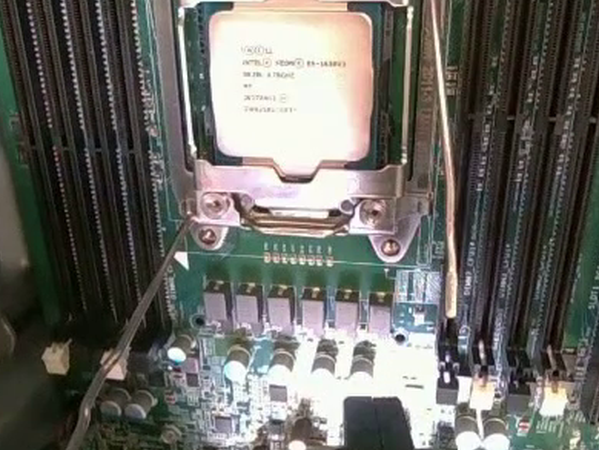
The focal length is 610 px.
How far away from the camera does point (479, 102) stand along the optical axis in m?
0.15

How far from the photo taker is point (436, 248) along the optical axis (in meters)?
0.18

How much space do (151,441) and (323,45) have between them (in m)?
0.16

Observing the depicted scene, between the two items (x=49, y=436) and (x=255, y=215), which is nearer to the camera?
(x=255, y=215)

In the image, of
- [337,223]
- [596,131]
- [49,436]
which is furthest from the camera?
[49,436]

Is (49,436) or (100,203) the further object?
(49,436)

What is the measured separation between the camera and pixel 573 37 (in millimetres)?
145

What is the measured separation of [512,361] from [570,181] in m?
0.06

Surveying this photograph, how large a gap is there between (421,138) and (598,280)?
67 mm

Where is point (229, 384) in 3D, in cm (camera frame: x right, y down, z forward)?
(-2.4, 5.6, 21.1)

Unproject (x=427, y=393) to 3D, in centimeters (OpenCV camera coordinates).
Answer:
(4.3, 5.6, 19.7)

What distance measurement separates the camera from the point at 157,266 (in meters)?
0.20

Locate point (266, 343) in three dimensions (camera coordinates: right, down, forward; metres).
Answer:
(-0.011, 0.039, 0.199)

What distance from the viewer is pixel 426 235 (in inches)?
6.87

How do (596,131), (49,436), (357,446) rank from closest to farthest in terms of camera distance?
(357,446) < (596,131) < (49,436)

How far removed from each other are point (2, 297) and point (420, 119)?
0.14 m

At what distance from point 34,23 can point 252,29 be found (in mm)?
62

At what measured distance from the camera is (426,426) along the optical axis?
0.664 ft

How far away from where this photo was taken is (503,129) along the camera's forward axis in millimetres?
156

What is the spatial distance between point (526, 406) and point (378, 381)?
4.8 centimetres

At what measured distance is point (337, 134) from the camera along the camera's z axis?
0.16 m

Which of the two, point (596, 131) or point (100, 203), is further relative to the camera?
point (100, 203)

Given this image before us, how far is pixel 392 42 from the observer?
0.15 metres
